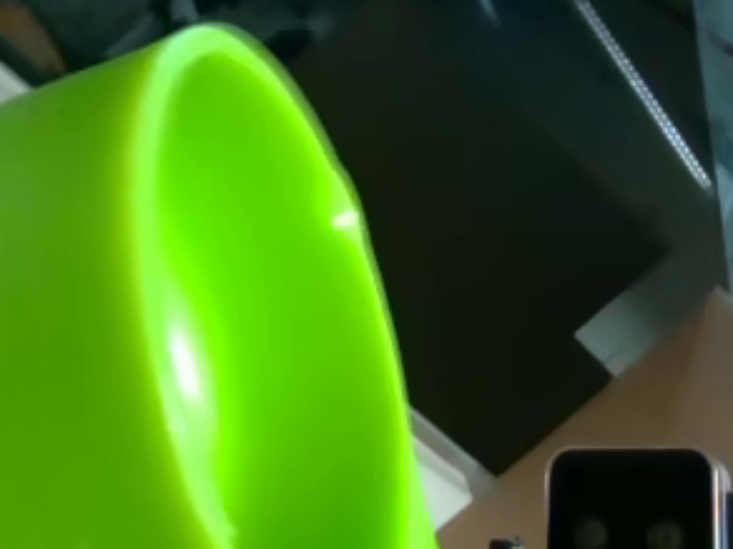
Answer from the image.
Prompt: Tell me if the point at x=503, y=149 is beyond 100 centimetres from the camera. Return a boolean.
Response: False

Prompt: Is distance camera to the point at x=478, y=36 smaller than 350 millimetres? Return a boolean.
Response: False

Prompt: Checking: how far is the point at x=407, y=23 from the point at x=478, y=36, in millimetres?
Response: About 65 millimetres.

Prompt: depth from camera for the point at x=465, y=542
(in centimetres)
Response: About 99.7 centimetres.

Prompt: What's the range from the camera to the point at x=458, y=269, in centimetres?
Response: About 79.1 centimetres.

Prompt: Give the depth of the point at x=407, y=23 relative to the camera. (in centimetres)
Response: About 59.3 centimetres.

